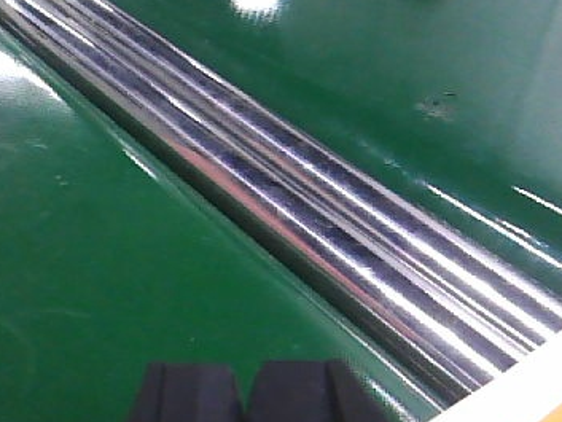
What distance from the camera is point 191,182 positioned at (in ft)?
1.256

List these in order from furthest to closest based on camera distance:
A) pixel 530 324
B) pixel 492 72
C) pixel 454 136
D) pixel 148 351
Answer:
pixel 492 72, pixel 454 136, pixel 530 324, pixel 148 351

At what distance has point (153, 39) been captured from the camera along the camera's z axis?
1.638 ft

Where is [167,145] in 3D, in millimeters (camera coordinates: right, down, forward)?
(-58, -33, 400)

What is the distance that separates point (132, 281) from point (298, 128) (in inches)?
5.97

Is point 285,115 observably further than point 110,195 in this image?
Yes

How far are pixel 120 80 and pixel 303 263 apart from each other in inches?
7.11

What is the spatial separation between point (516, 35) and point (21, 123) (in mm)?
341

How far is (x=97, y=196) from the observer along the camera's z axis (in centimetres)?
35.6

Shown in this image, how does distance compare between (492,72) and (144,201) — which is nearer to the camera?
(144,201)

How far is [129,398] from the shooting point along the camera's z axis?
0.271 metres

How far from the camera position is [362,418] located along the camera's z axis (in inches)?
3.85

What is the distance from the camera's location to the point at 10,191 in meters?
0.352

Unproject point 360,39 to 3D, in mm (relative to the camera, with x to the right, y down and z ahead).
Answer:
(53, -115, 528)

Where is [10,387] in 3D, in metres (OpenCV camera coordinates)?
(-0.093, 0.061, 0.267)

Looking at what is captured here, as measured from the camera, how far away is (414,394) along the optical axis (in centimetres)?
29.5

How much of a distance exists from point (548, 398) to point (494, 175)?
0.484ft

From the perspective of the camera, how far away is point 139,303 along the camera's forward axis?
30.5 centimetres

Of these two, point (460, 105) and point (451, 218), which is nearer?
point (451, 218)

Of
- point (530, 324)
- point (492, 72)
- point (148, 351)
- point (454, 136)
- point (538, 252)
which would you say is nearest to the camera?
point (148, 351)

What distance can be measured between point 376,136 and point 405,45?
4.78 inches

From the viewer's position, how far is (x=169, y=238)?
13.32 inches
